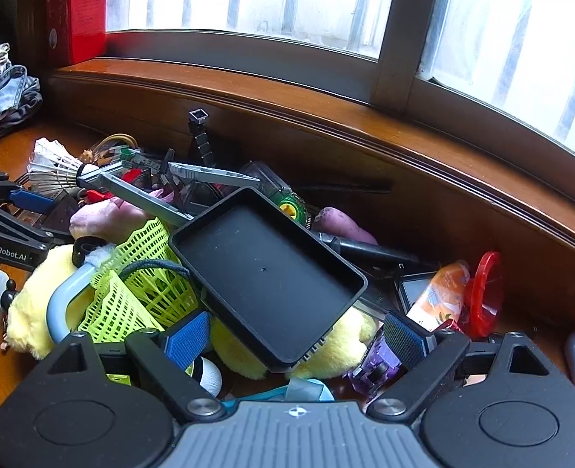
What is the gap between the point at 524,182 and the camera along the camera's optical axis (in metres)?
0.244

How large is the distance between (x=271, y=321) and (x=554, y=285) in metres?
0.256

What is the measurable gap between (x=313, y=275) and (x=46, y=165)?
284 mm

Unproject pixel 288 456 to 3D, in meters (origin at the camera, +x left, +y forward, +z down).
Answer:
(0.000, 0.043, 0.037)

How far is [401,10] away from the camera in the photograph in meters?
0.245

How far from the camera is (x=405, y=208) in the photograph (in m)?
0.254

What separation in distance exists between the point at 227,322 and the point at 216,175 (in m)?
0.109

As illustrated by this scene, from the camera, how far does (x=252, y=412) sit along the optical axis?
5.5 cm

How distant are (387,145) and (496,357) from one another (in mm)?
208

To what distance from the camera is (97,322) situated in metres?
0.124

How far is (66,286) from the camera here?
0.476 feet

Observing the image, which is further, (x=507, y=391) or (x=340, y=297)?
(x=340, y=297)

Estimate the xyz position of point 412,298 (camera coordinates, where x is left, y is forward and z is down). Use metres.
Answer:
(-0.093, 0.221, 0.048)

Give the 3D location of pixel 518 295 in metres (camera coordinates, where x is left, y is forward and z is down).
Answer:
(-0.213, 0.234, 0.056)

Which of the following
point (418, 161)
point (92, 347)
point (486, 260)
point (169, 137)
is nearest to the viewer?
point (92, 347)

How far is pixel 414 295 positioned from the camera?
222 millimetres

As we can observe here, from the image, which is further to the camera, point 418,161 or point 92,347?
point 418,161

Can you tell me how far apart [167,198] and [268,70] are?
0.883 ft

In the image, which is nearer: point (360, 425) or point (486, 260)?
point (360, 425)

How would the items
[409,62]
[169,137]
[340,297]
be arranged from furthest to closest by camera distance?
[169,137], [409,62], [340,297]

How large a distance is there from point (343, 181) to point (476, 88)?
0.289m

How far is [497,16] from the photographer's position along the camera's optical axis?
286mm

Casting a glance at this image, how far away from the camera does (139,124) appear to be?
1.177 feet
